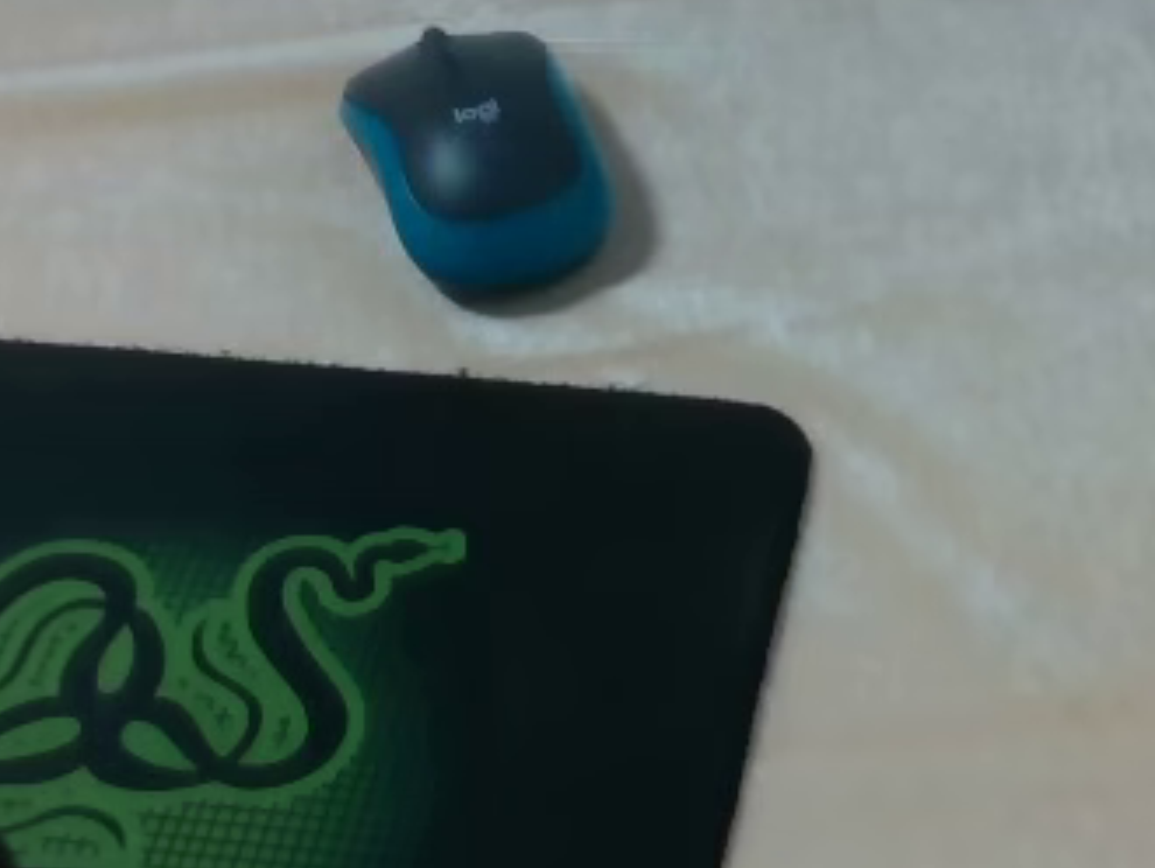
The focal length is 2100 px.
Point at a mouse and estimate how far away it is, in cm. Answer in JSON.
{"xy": [470, 127], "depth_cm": 51.1}
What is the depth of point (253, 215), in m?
0.551
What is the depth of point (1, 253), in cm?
54.6
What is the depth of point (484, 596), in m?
0.461
